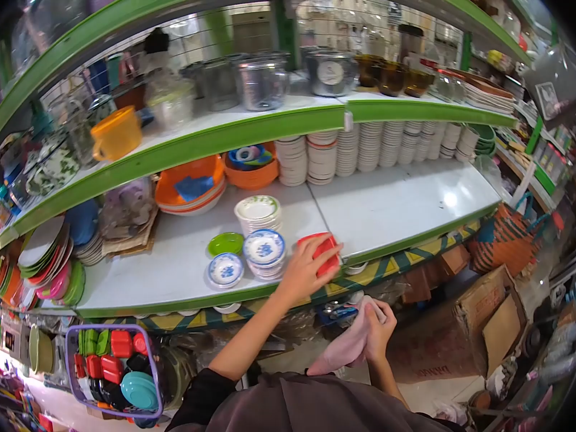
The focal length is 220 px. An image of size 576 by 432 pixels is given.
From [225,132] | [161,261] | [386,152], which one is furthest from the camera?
[386,152]

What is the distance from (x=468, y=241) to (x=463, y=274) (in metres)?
0.155

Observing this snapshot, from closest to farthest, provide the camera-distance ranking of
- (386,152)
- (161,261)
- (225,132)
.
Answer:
(225,132), (161,261), (386,152)

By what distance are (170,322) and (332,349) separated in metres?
0.500

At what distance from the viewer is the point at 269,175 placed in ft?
2.203

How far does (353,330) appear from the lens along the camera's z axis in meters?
0.413

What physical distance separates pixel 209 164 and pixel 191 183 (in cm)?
8.8

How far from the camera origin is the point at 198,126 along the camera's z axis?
1.046 ft

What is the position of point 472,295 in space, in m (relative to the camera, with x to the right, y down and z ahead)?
(0.638, 0.270, 0.526)

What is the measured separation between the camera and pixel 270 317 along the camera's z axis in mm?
389

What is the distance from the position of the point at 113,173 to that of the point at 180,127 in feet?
0.473

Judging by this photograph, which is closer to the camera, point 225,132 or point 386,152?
point 225,132

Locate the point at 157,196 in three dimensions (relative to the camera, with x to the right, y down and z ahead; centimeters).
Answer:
(-40.4, -6.1, 60.4)

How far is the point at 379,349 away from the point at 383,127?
0.637 meters

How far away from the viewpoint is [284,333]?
2.721 ft

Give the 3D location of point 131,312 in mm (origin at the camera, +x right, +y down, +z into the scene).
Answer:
(-470, 293, 496)

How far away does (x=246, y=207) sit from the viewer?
0.508 meters

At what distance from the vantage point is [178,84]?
29.1 centimetres

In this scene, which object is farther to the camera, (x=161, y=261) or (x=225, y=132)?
(x=161, y=261)

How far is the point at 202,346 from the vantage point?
699mm

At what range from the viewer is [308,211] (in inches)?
26.22

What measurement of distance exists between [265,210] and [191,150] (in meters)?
0.236
